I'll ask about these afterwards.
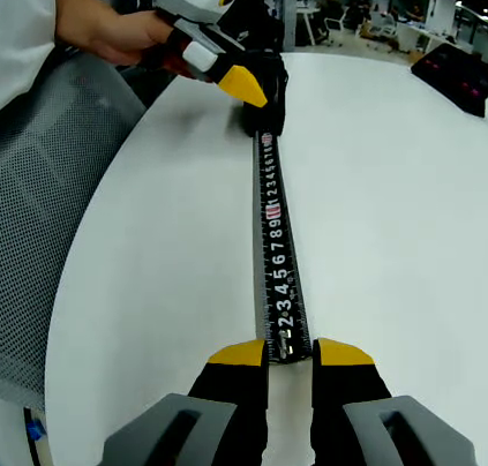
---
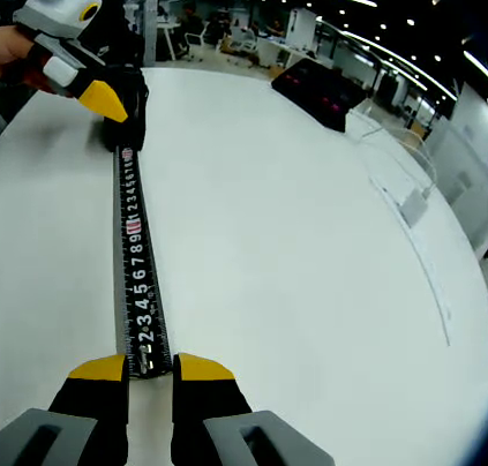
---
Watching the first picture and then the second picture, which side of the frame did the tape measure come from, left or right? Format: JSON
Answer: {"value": "right"}
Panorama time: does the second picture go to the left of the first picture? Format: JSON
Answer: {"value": "no"}
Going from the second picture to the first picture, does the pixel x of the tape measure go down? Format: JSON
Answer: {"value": "no"}
